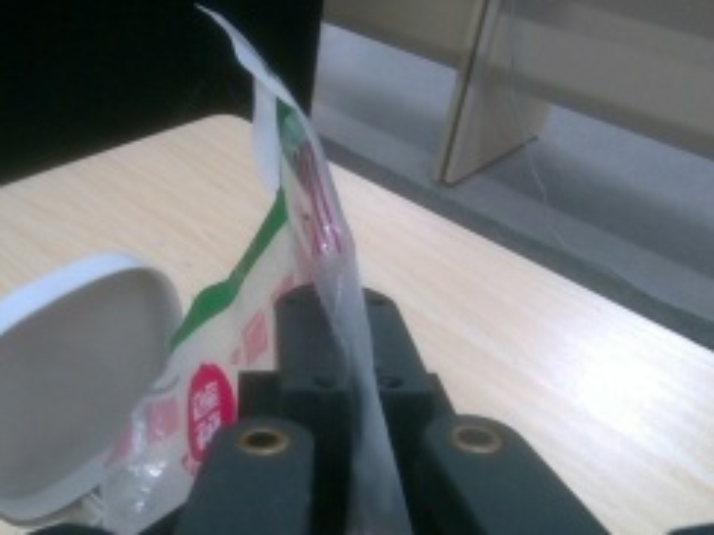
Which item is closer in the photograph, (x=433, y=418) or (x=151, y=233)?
(x=433, y=418)

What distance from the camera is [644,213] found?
6.630ft

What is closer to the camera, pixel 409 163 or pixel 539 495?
pixel 539 495

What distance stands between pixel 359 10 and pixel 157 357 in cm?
182.3

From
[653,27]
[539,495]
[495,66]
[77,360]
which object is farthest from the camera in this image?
[495,66]

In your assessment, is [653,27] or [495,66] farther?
[495,66]

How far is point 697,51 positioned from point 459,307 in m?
1.300

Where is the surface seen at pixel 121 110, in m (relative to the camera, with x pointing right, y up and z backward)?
(-0.389, 0.261, -1.024)

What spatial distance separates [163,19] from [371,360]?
1.072 m

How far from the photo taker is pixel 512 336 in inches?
17.62

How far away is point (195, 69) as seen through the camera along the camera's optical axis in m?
1.124

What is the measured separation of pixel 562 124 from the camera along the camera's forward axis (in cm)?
243.7

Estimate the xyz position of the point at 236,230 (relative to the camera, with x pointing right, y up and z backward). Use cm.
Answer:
(-9.6, 2.9, -49.8)

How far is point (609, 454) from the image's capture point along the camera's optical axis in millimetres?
378

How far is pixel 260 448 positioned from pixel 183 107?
115.1 cm

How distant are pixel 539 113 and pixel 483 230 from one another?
59.2 centimetres

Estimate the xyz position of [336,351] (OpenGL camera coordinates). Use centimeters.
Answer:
(-0.3, -1.2, -8.9)

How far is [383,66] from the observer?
2.545 m

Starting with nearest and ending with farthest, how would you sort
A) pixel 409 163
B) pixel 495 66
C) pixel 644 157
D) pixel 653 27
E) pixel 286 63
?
pixel 286 63, pixel 653 27, pixel 495 66, pixel 409 163, pixel 644 157

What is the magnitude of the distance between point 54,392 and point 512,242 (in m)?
1.697

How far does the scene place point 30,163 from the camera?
917 mm

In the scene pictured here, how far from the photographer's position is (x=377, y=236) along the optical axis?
52.2 centimetres

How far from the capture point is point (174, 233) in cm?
48.3
